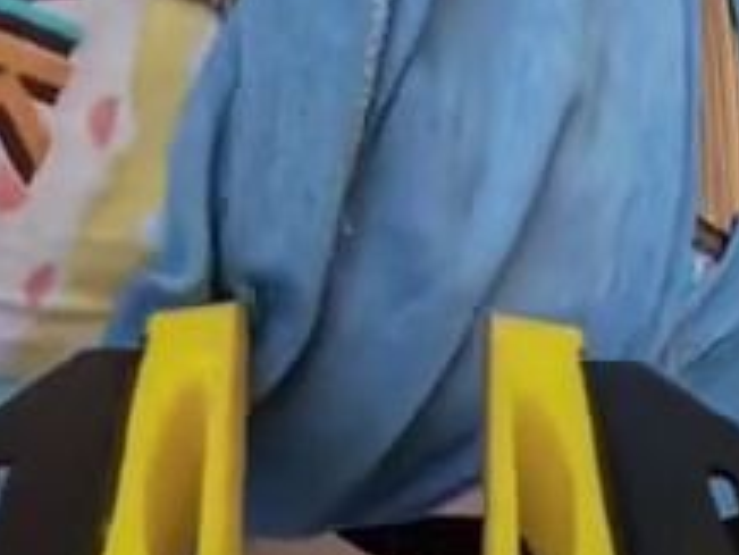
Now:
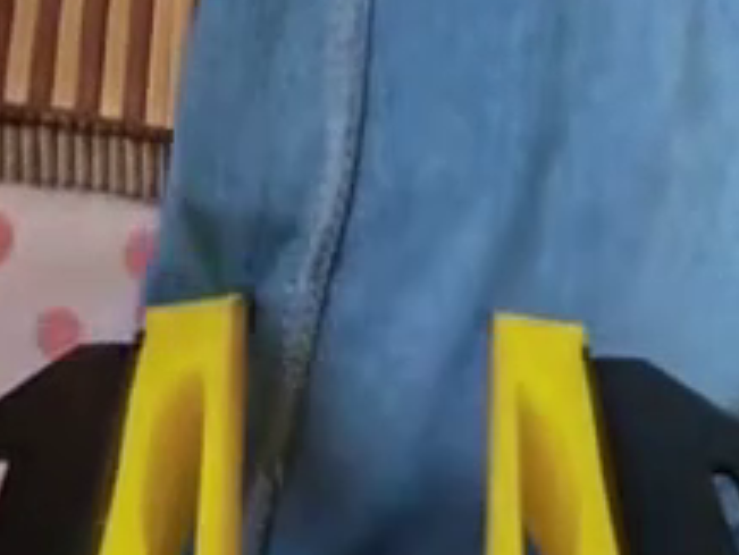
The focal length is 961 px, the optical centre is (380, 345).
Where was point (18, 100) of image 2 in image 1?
out of view
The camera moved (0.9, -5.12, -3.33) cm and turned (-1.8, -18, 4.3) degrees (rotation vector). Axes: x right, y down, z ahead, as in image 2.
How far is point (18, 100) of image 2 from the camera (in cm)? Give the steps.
Same point in image 1: out of view, so can't triangulate
Depth by eye ≈ 17.7 cm
